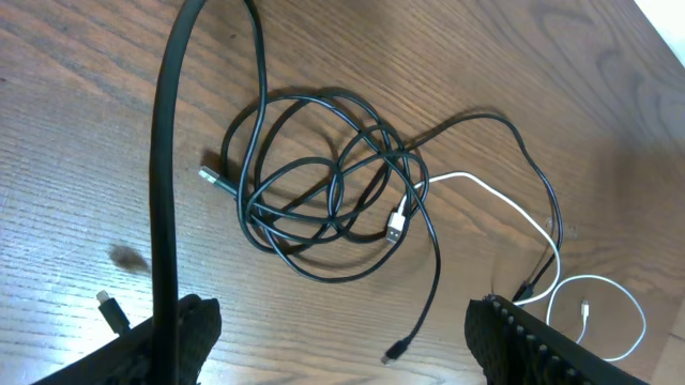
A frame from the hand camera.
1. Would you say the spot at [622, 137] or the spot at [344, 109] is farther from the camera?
spot at [622, 137]
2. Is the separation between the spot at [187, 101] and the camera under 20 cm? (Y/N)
N.
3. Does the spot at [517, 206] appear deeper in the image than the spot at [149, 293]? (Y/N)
Y.
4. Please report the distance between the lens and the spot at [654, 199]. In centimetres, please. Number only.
57
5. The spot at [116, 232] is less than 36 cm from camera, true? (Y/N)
Y.
